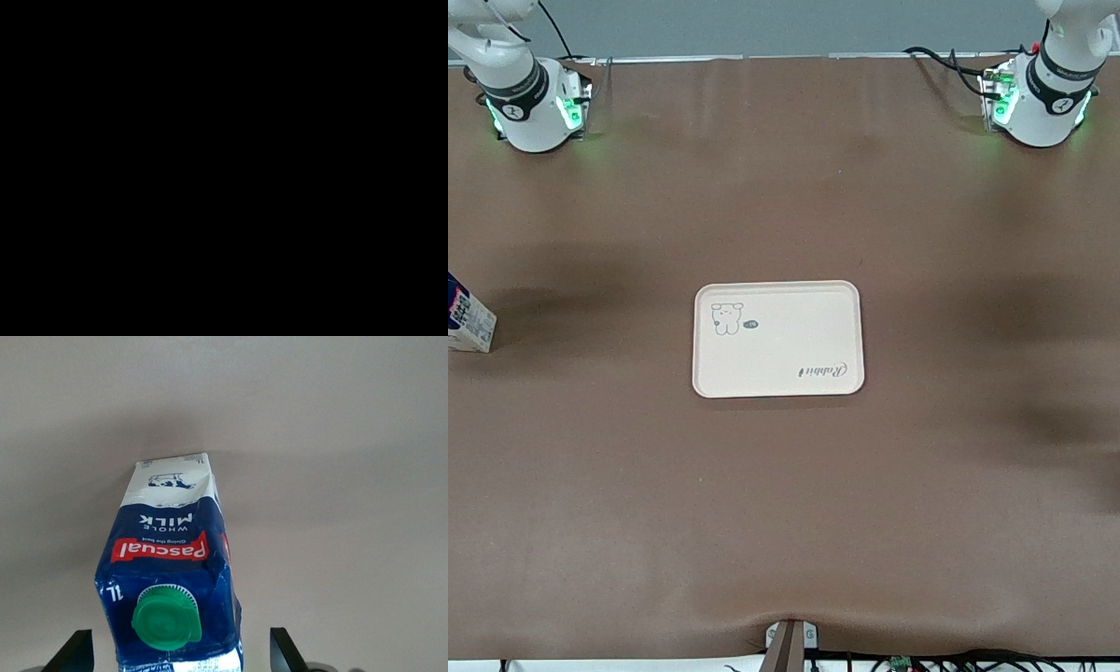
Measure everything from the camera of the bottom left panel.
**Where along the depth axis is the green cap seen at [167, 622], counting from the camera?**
The camera is 14.6 cm from the green cap seen at [167, 622].

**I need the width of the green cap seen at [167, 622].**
About 3.4 cm across.

